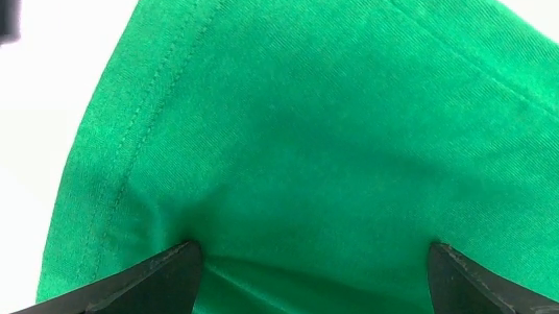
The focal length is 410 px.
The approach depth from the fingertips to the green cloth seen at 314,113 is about 2.9 cm.
